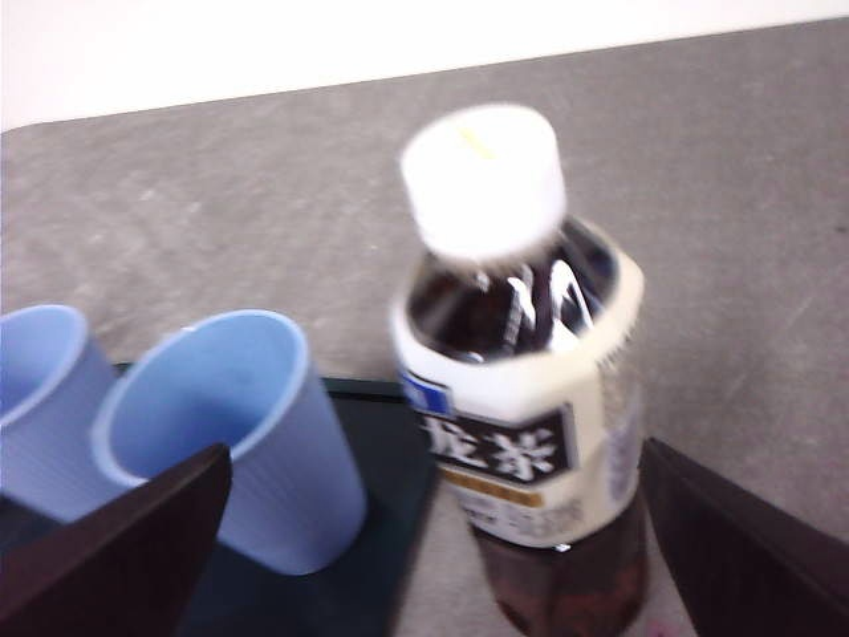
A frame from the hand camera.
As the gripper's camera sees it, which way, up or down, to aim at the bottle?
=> up
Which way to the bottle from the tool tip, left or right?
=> right
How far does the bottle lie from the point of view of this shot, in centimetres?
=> around 12.7 centimetres
